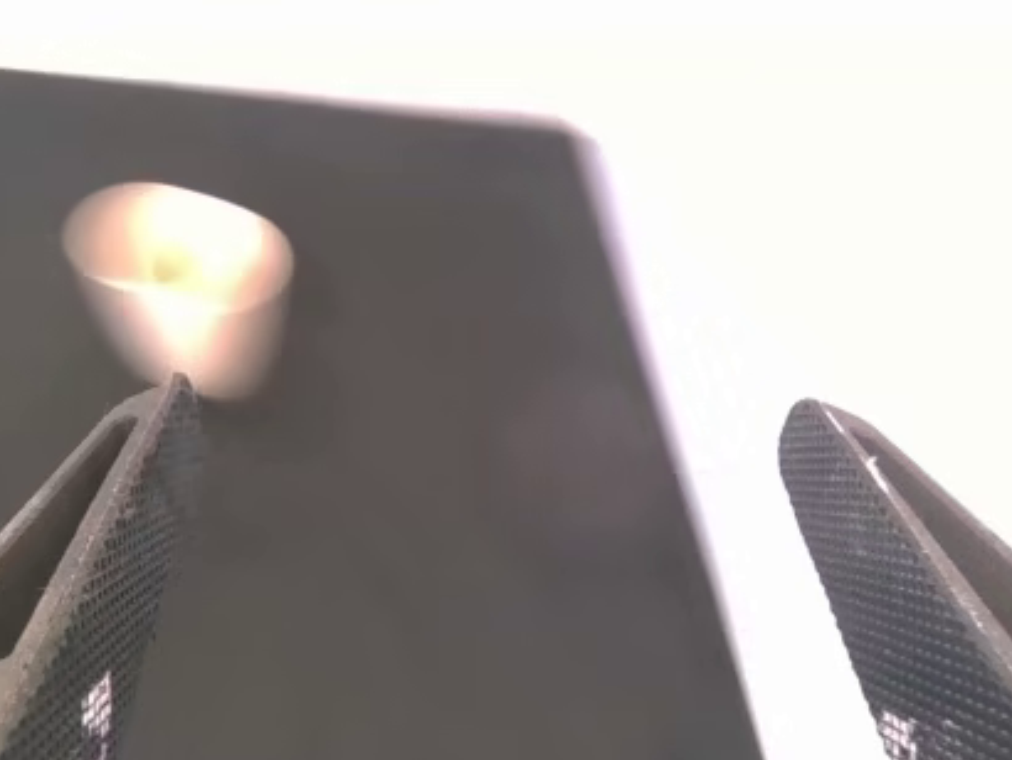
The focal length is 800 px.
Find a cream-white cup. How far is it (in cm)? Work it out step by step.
Pixel: (178, 257)
Opposite edges: (148, 379), (194, 194)
Apparent size = √((194 - 148)² + (379 - 194)²) = 191 px
Physical size ≈ 10.8 cm
Distance = focal length · physical size / apparent size = 800 · 10.8 / 191 = 45.2 cm
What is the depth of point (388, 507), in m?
0.47
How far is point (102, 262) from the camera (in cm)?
42.7
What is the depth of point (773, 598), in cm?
47.9
